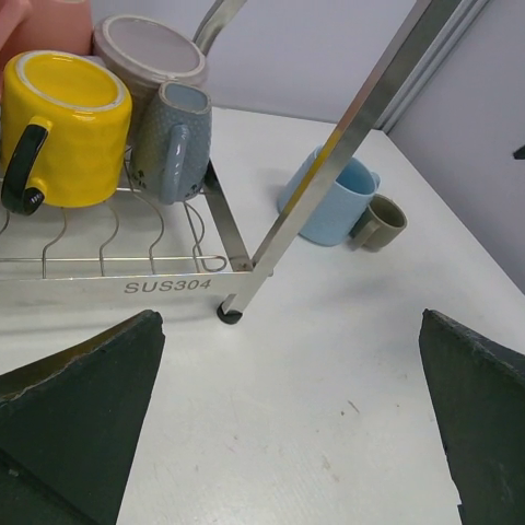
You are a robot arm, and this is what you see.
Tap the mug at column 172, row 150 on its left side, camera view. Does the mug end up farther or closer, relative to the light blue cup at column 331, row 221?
closer
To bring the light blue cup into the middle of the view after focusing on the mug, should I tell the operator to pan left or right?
right
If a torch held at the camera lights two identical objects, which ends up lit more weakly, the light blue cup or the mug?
the light blue cup
